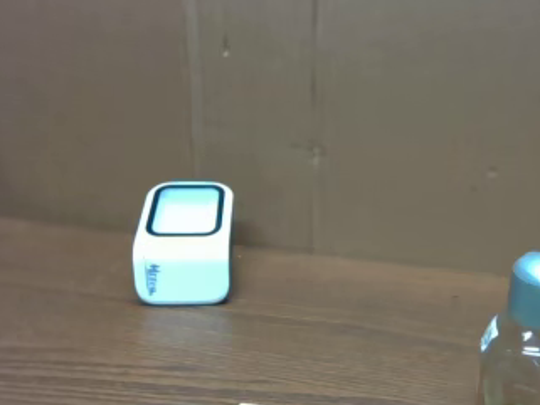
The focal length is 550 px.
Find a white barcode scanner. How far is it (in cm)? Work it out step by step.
Pixel: (180, 256)
Opposite edges: (135, 241), (229, 245)
Size in pixels = √((229 - 135)² + (245 - 241)²) = 94 px
Real size ≈ 8.8 cm
Depth = focal length × real size / size in pixels = 550 × 8.8 / 94 = 51.5 cm
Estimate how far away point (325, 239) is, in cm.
64.0
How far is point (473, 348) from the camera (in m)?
0.469
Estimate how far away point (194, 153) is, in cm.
63.9
